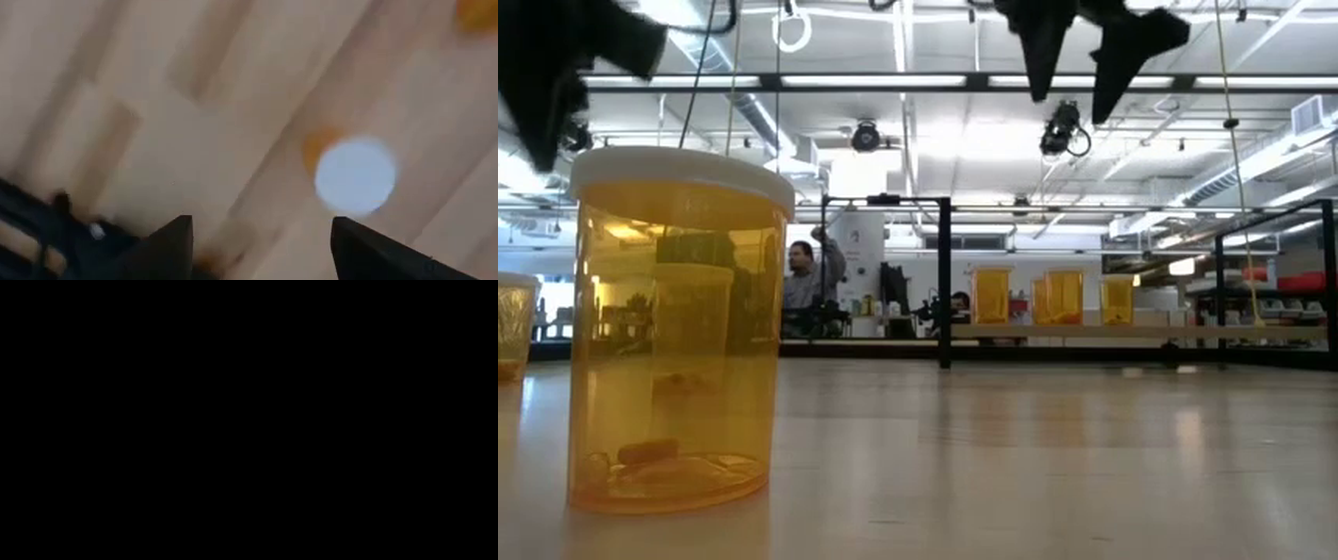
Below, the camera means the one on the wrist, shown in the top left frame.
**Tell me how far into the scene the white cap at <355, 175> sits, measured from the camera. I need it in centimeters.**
19.5 cm from the camera.

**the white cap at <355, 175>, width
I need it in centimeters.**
About 4.6 cm, judging by the image.

